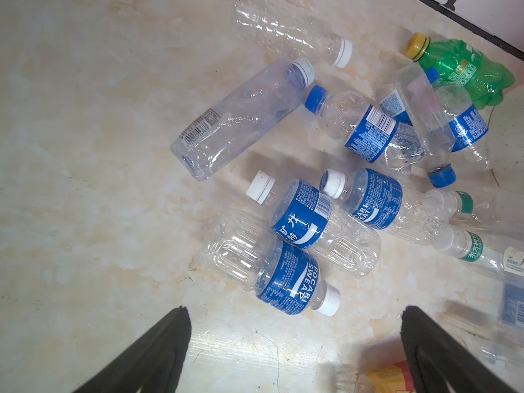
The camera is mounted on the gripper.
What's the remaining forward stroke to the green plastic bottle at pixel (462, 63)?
29.2 centimeters.
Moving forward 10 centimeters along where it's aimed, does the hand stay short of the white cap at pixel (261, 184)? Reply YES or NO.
YES.
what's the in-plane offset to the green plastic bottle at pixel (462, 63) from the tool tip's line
Right 23.8 centimeters / up 9.6 centimeters.
